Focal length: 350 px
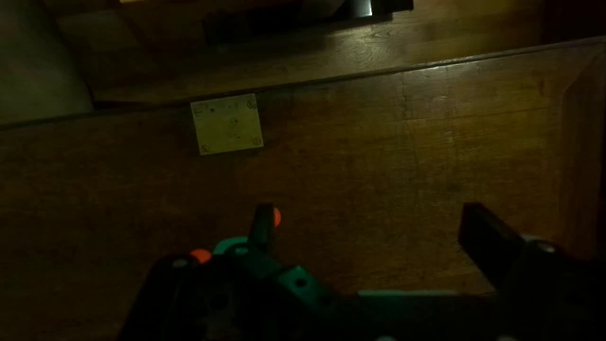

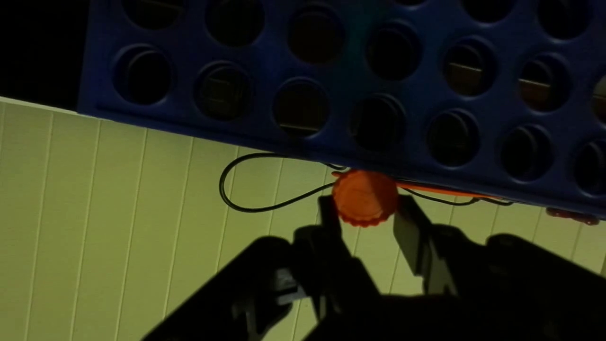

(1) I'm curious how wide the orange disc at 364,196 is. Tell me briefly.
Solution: About 2.9 centimeters, judging by the image.
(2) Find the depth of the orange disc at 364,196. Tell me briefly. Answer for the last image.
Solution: Around 15.4 centimeters.
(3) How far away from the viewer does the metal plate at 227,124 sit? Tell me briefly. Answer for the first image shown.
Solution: Roughly 42.9 centimeters from the viewpoint.
